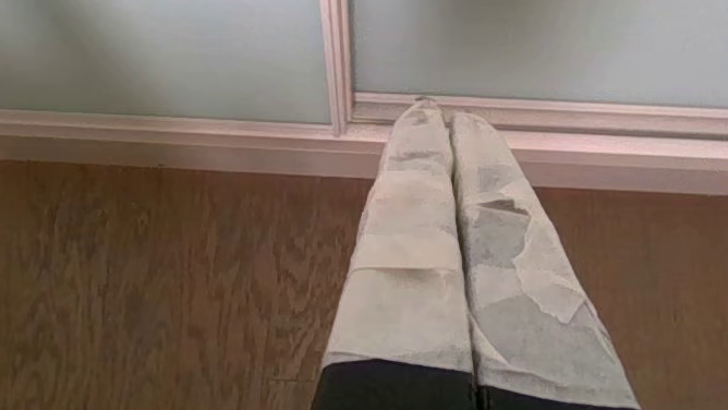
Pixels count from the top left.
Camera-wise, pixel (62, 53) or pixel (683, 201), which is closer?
Pixel (62, 53)
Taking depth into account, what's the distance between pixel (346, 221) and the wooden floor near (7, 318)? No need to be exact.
34cm
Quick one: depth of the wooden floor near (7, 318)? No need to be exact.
69cm
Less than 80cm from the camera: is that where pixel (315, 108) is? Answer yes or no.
Yes
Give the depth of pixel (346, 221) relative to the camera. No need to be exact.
71cm
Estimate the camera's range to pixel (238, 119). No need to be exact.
69cm
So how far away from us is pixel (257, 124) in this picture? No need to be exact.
69cm
